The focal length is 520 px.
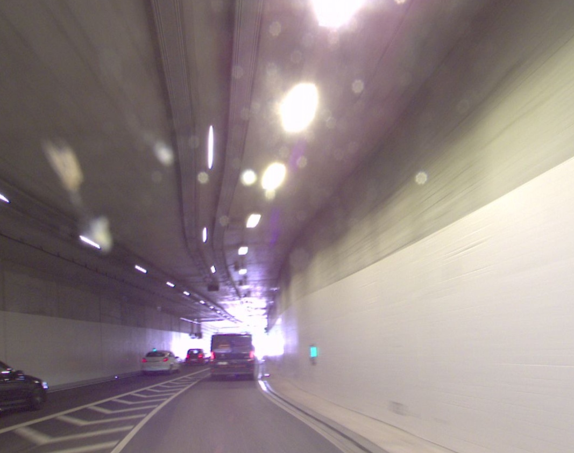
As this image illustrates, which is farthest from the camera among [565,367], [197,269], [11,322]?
[197,269]

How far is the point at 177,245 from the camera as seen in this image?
17942 millimetres

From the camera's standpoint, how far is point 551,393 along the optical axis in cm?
486

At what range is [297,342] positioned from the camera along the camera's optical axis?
1786cm

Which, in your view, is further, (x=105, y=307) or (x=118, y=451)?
(x=105, y=307)

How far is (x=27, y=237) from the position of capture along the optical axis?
15.6 m

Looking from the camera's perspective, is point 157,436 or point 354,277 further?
point 354,277

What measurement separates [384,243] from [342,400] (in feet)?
14.7

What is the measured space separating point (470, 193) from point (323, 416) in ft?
19.1

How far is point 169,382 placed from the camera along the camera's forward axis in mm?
22836

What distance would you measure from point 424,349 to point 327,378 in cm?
603

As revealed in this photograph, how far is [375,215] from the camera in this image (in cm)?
1043

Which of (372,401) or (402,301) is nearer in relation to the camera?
(402,301)

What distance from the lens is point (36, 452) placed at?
708 cm

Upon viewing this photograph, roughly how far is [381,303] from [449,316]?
2.79m

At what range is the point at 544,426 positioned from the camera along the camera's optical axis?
4.95 m

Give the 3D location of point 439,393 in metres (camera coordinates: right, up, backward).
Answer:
(2.18, -2.34, -7.31)

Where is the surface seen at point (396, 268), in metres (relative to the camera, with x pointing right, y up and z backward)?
(1.86, -0.73, -9.16)

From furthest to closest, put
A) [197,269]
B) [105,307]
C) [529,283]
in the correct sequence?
[105,307], [197,269], [529,283]

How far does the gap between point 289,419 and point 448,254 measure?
4.90 m

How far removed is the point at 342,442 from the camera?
25.1ft

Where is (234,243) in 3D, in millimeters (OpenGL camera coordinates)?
(-1845, -601, -18332)

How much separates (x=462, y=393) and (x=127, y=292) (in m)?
26.8
